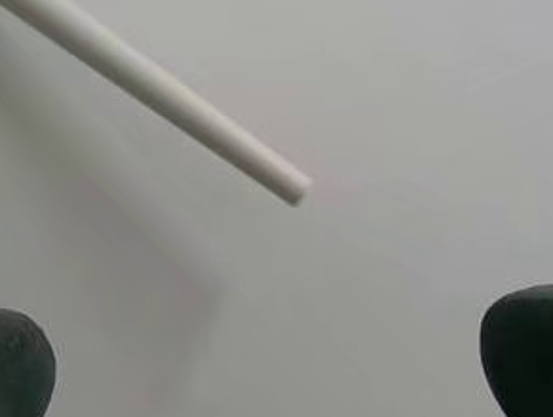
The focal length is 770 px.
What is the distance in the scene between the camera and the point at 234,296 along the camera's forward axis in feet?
2.21

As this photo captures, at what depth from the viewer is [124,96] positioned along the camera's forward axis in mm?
658

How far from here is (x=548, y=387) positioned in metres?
0.09

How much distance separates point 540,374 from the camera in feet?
0.30

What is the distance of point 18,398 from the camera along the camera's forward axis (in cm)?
8.4
